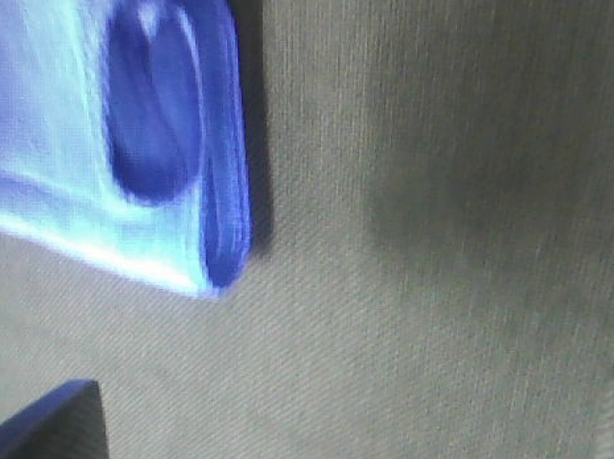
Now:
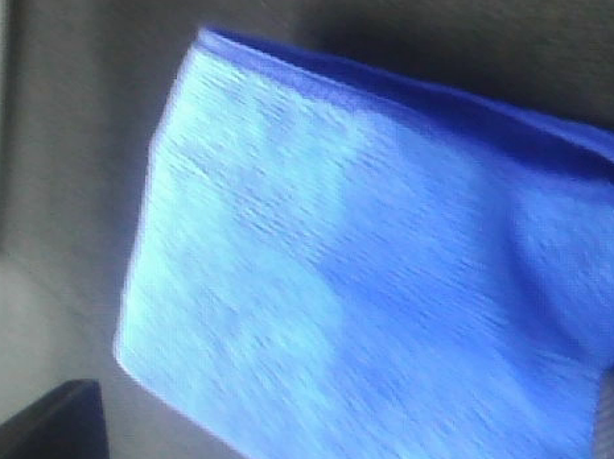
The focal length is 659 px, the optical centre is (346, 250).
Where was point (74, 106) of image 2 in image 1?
out of view
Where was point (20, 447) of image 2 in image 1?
on the gripper
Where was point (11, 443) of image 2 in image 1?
on the gripper
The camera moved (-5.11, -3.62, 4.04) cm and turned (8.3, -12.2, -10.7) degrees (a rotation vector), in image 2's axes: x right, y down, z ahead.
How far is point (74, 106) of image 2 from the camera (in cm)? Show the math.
Same point in image 1: out of view, so can't triangulate
Estimated depth ≈ 29.2 cm
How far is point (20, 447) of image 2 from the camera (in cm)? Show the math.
Same point in image 1: it moves with the camera, so can't triangulate
Estimated depth ≈ 9.2 cm
